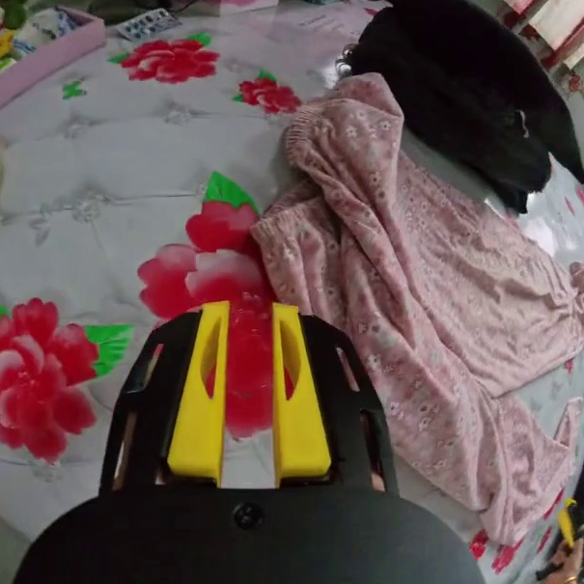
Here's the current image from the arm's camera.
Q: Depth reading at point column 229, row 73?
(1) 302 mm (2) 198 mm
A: 1
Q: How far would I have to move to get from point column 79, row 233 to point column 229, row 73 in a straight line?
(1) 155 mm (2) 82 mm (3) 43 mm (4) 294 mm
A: 4
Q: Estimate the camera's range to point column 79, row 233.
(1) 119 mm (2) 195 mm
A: 2
